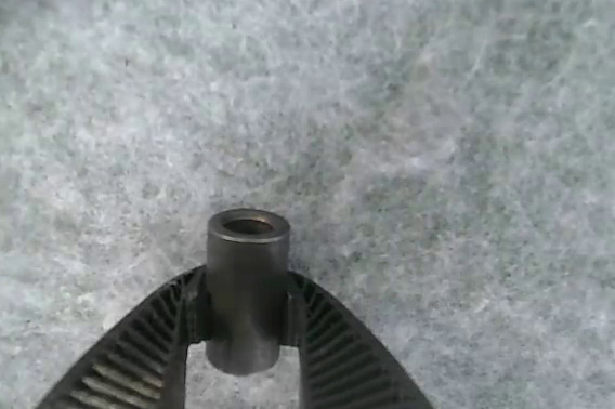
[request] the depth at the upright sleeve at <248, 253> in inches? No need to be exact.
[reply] 4 inches
